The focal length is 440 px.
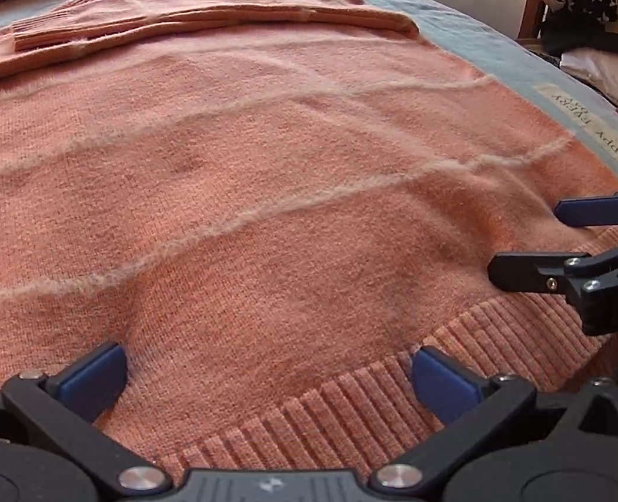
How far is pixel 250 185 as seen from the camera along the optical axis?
204 millimetres

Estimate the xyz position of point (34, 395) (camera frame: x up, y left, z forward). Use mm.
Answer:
(-32, 58, 77)

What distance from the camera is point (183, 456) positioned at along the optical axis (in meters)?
0.118

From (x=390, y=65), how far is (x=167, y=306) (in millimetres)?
289

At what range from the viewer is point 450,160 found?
0.255 metres

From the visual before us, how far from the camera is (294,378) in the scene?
142mm

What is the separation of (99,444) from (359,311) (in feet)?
0.370

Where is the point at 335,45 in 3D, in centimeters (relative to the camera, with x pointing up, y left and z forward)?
(17.7, -2.6, 35.1)

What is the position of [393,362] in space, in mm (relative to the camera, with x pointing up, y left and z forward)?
(-40, -30, 152)

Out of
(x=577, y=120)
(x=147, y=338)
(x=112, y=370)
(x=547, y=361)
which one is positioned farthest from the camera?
(x=577, y=120)

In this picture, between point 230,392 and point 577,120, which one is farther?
point 577,120

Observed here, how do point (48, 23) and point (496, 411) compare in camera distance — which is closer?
point (496, 411)

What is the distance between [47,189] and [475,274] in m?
0.208

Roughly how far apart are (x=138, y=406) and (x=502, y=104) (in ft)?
1.185

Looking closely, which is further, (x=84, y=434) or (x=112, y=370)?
(x=112, y=370)

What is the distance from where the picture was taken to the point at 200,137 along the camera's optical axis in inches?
8.98

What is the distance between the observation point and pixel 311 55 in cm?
32.7

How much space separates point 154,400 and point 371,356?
2.97 inches

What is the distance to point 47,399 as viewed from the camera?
0.077 meters

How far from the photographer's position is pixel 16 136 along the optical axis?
210 millimetres

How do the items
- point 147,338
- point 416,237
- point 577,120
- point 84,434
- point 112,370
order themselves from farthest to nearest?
point 577,120
point 416,237
point 147,338
point 112,370
point 84,434

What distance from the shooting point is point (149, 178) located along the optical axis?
203 mm

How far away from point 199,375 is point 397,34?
1.351 feet
